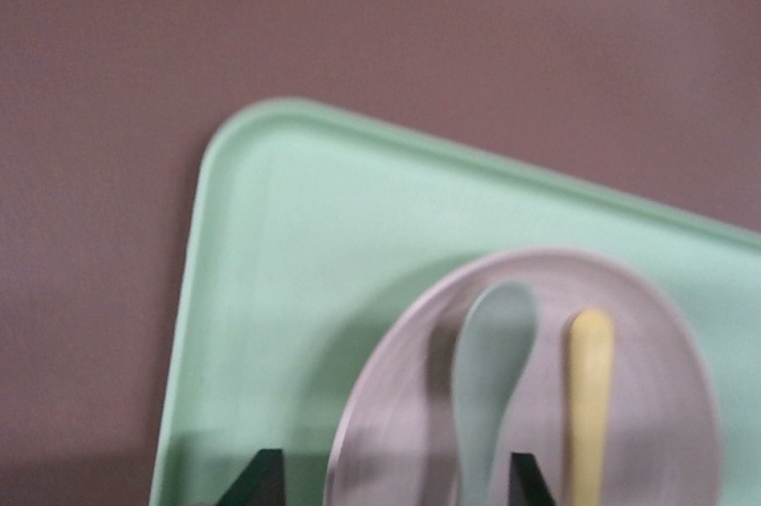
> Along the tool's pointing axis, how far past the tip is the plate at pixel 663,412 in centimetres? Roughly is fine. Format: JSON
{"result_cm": 9}
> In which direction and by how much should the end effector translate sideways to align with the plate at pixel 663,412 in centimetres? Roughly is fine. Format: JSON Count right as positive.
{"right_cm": 13}
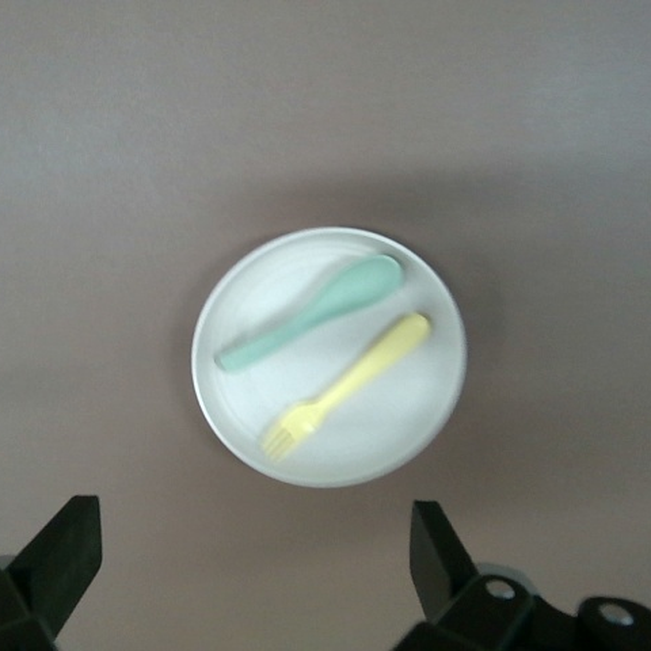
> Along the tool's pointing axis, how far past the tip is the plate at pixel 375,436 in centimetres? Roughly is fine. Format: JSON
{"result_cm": 25}
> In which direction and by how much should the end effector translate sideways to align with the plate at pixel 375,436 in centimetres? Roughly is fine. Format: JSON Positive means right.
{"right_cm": 8}
